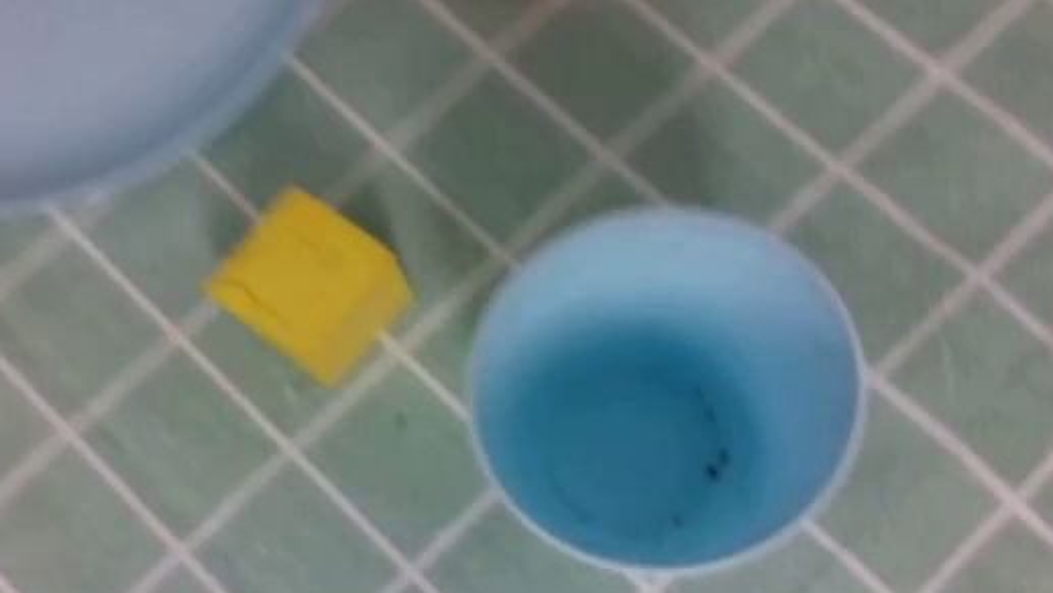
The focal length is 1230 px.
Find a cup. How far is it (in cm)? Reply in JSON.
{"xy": [664, 392], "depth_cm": 32.4}
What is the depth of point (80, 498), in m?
0.336
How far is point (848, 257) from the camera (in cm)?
33.3
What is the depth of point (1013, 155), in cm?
33.6
